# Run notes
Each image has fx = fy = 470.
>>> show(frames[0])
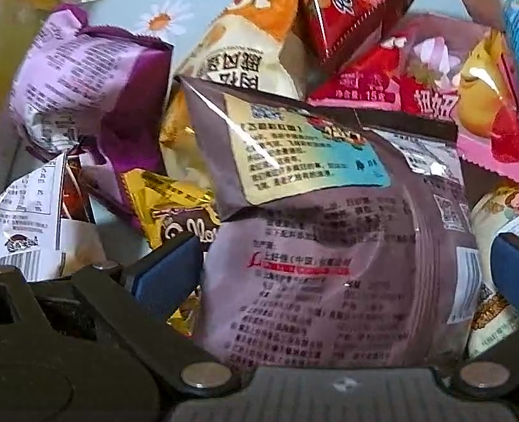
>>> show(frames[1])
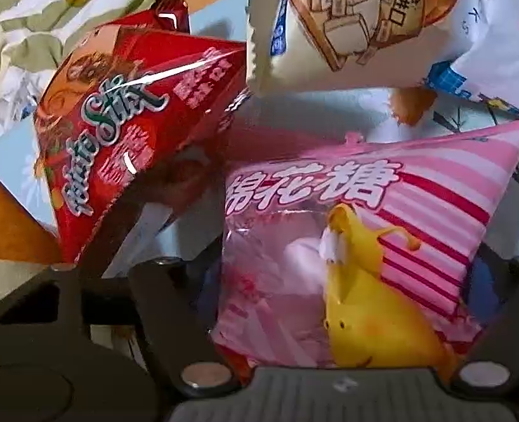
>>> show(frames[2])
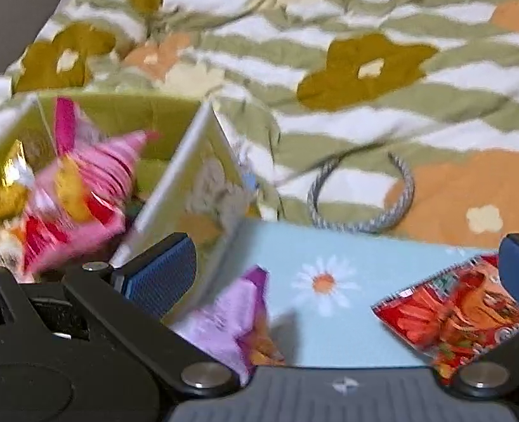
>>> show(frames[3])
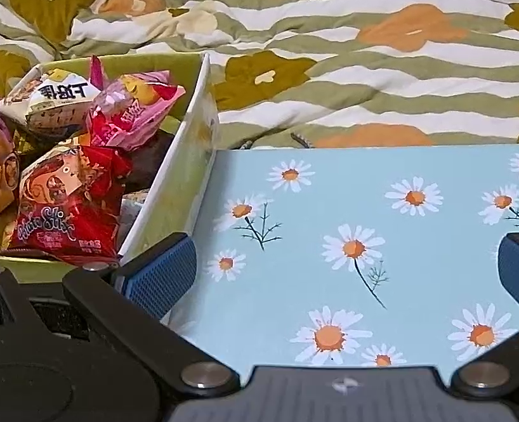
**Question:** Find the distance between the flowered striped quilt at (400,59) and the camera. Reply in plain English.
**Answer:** Close to 0.999 m.

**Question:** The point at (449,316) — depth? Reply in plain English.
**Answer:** Depth: 0.390 m.

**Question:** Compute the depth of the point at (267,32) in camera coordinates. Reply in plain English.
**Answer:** About 1.197 m.

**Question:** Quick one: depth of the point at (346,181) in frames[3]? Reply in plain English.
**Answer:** Looks like 0.527 m.

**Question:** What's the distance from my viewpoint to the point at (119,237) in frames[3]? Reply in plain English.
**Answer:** I'd say 0.352 m.

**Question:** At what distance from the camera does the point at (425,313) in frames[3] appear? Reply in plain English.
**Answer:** About 0.396 m.

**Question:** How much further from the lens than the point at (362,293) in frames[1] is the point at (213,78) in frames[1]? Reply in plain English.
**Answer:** Roughly 0.048 m farther from the camera.

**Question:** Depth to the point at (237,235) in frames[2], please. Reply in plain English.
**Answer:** Close to 0.442 m.

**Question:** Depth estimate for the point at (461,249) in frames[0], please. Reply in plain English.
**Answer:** 0.131 m or so.

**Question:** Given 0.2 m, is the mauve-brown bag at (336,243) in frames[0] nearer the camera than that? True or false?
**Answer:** true

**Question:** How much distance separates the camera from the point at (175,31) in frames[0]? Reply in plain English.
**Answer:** The point at (175,31) in frames[0] sits about 0.334 m away.

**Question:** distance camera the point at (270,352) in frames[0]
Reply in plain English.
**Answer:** The camera is 0.124 m from the point at (270,352) in frames[0].

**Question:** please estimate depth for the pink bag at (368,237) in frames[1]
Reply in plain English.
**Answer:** Maybe 0.104 m.

